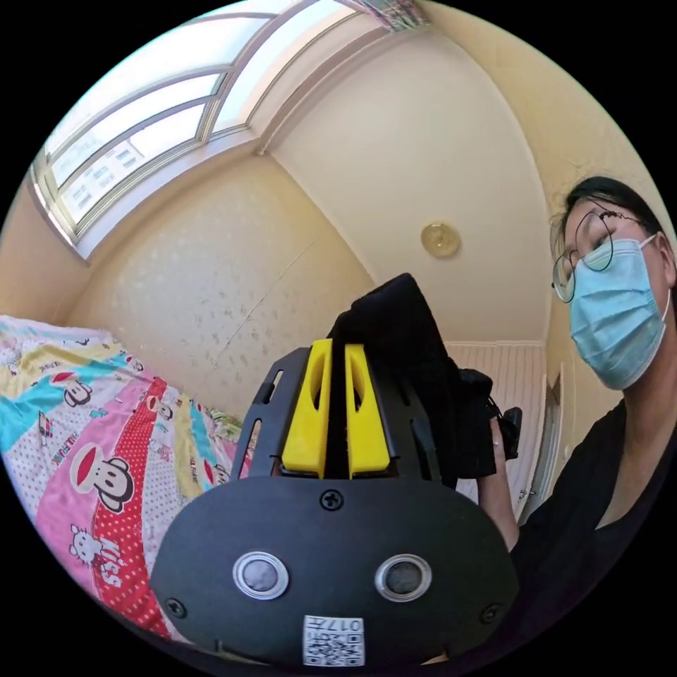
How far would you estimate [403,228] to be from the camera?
1948 mm

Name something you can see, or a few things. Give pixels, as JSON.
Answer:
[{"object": "pants", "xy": [409, 338]}, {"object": "bed", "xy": [84, 437]}]

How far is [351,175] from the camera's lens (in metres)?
1.670

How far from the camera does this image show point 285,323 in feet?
6.408

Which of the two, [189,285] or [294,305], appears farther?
[294,305]

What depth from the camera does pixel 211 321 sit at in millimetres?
1502

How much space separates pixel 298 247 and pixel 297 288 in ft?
1.632

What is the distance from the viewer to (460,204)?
1402 millimetres

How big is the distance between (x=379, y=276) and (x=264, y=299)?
1.670 metres

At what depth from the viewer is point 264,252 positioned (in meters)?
1.795

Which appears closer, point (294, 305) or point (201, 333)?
point (201, 333)

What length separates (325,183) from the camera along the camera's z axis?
187.9cm

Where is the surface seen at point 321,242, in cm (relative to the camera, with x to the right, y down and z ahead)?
(-24.8, -127.2, 223.5)

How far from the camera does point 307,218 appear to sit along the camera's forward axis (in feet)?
6.935

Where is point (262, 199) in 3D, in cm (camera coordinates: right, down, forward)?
(-87.8, -161.6, 174.5)

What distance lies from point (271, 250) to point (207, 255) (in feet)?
2.120

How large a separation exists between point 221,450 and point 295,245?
6.704 ft
